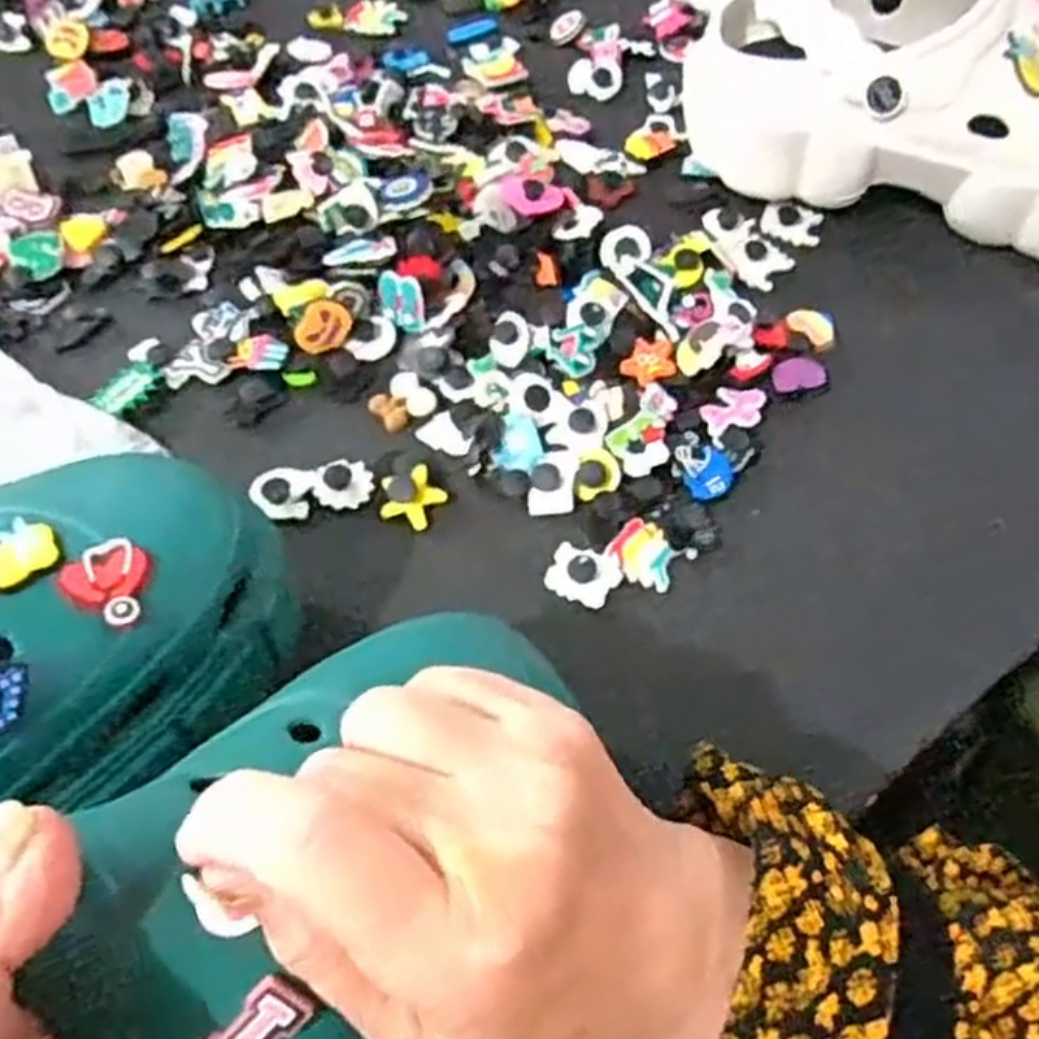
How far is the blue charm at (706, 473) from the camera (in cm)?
41.2
